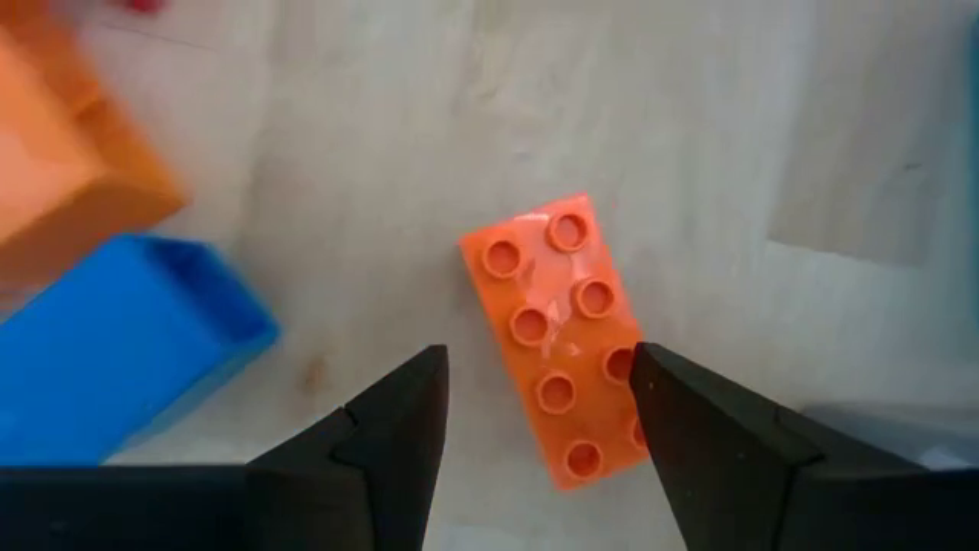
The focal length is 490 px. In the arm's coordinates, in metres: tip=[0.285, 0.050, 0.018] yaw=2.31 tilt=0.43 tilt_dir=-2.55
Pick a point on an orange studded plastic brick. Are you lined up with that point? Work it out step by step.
Orange studded plastic brick: pixel (539, 260)
Going straight down, the gripper lands at: (537, 360)
Gap right in the picture: about 0.000 m
Gap up in the picture: about 0.023 m
Picture right, in the arm's axes = (cos(yaw), sin(yaw)) = (cos(2.31), sin(2.31)) = (-0.674, 0.739)
Picture up, in the arm's axes = (-sin(yaw), cos(yaw)) = (-0.739, -0.674)
Move = gap right * picture right + gap up * picture up = 0.000 * (-0.674, 0.739) + 0.023 * (-0.739, -0.674) = (-0.017, -0.016) m
New position = tip + move = (0.285, 0.050) + (-0.017, -0.016) = (0.268, 0.034) m
Length of the move = sqrt((-0.017)^2 + (-0.016)^2) = 0.023 m
Lined up (within 0.02 m)? 0.023 >= 0.02, so no
